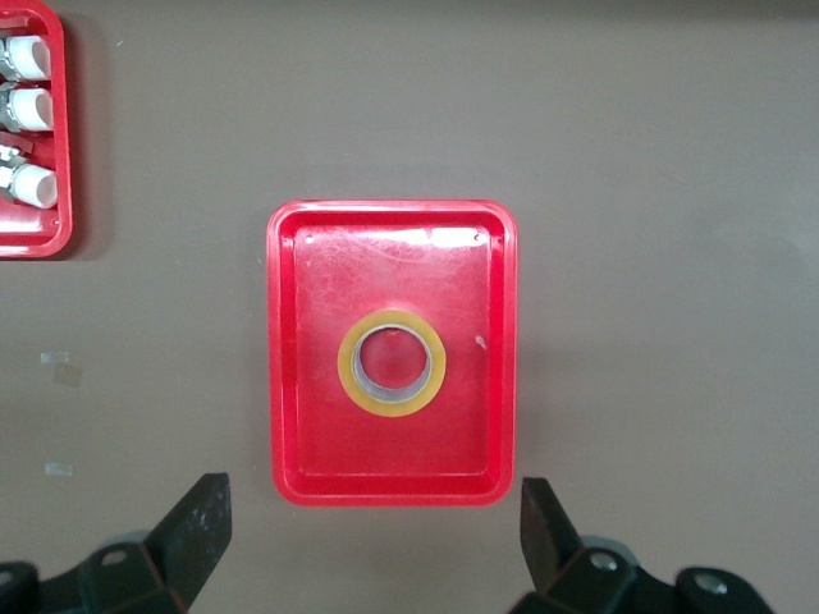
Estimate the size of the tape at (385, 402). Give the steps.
Real size ≈ 11.0 cm
Edges: (392, 310), (392, 416)
Apparent size = 416 - 310 = 106 px
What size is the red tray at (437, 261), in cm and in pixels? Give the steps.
Real size ≈ 32.8 cm
Edges: (392, 201), (392, 504)
Apparent size = 504 - 201 = 303 px
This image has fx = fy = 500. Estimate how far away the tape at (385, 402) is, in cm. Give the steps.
Distance from the camera = focal length · real size / apparent size = 500 · 11.0 / 106 = 51.9 cm
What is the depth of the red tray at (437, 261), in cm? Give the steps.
Distance from the camera = focal length · real size / apparent size = 500 · 32.8 / 303 = 54.1 cm
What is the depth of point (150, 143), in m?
0.545
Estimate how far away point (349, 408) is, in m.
0.565
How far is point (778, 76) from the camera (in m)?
0.538
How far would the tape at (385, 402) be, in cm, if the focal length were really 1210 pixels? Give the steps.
Distance from the camera = focal length · real size / apparent size = 1210 · 11.0 / 106 = 125.6 cm
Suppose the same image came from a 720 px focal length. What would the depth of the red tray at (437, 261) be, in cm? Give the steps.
Distance from the camera = focal length · real size / apparent size = 720 · 32.8 / 303 = 77.9 cm
